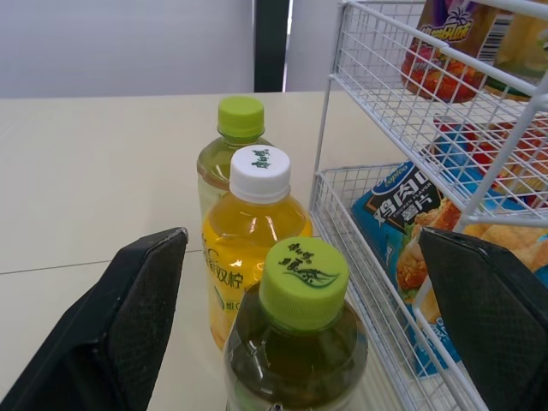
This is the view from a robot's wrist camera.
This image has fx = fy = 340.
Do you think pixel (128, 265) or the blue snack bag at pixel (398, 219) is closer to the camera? pixel (128, 265)
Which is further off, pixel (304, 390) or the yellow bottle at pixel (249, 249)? the yellow bottle at pixel (249, 249)
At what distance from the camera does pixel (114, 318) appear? 59 mm
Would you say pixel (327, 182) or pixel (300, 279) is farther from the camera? pixel (327, 182)
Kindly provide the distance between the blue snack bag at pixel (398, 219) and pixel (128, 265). 237 mm
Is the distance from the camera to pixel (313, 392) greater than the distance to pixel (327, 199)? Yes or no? no
